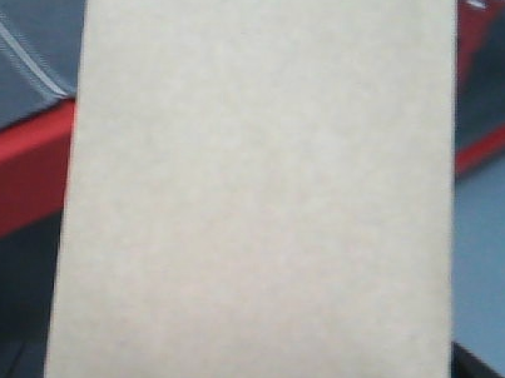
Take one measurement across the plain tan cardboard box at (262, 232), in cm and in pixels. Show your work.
Physical size: about 5.2 cm
Edges: (63, 229), (451, 236)
Size in the image = sqrt((451 - 63)^2 + (236 - 229)^2) = 388 px
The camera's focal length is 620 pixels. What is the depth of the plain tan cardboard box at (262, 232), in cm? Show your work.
Distance from the camera = focal length * physical size / size in the image = 620 * 5.2 / 388 = 8.3 cm
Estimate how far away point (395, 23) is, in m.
0.09
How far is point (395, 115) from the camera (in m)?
0.09
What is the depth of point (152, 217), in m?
0.08
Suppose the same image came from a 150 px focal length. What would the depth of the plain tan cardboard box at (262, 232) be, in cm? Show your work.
Distance from the camera = focal length * physical size / size in the image = 150 * 5.2 / 388 = 2.0 cm
